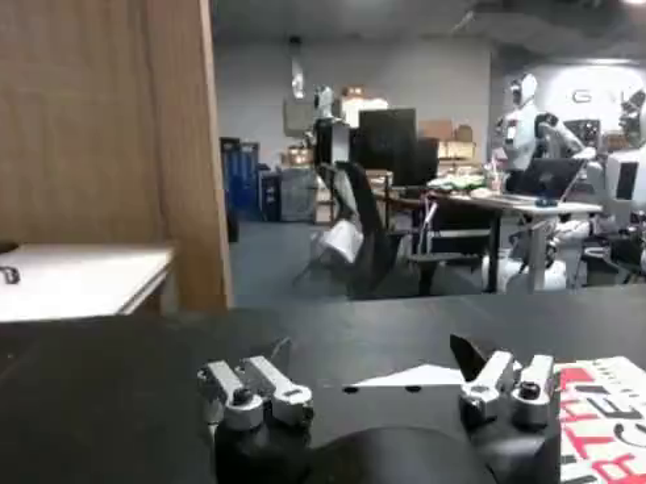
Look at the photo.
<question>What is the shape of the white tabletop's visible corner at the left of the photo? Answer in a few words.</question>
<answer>A pointed, angular corner</answer>
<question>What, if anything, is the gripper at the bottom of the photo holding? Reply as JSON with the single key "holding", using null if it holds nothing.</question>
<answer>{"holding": null}</answer>
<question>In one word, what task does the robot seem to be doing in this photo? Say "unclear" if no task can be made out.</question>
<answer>Unclear</answer>
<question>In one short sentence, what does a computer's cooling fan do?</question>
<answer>It moves air over hot parts to keep them from overheating.</answer>
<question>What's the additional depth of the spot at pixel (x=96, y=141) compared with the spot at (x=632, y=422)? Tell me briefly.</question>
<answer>Looks like 3.4 ft.</answer>
